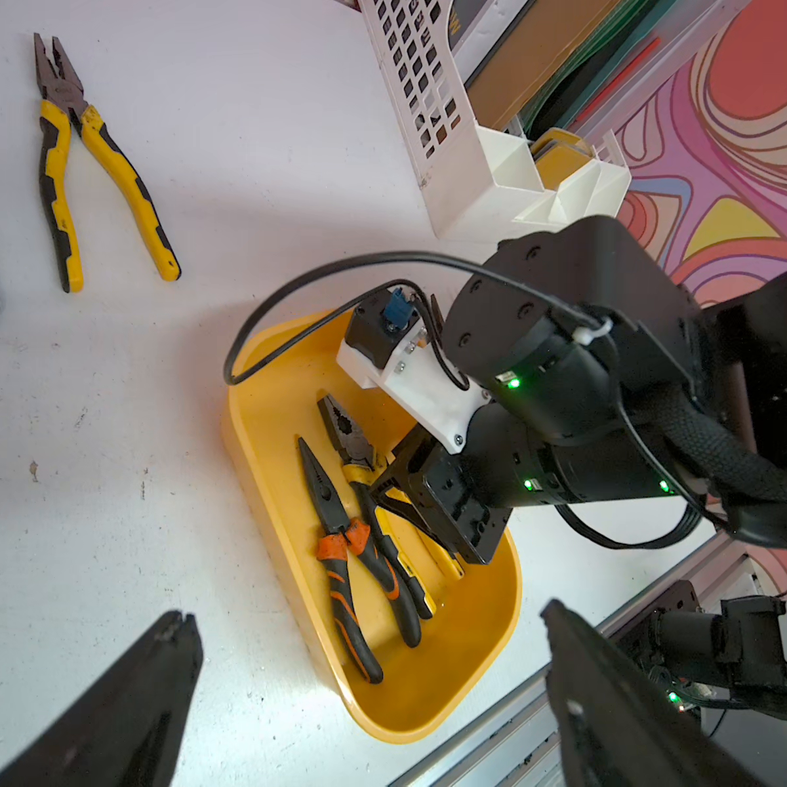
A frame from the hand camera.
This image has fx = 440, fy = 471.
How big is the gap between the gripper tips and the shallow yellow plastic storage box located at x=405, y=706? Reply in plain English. From the fingertips, the distance to the shallow yellow plastic storage box comes to 8.8 inches.
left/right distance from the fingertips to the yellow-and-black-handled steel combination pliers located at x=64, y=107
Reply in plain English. The left/right displacement of the yellow-and-black-handled steel combination pliers located at x=64, y=107 relative to the tool tip is 8.0 inches left.
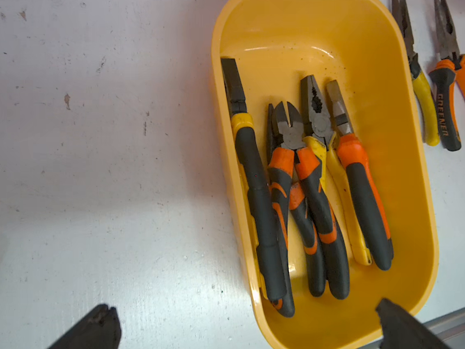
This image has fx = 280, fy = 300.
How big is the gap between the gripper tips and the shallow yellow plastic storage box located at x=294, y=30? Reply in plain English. From the fingertips, the distance to the shallow yellow plastic storage box comes to 8.9 inches.
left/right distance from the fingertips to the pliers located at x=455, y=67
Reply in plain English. The left/right displacement of the pliers located at x=455, y=67 relative to the tool tip is 9.6 inches right.
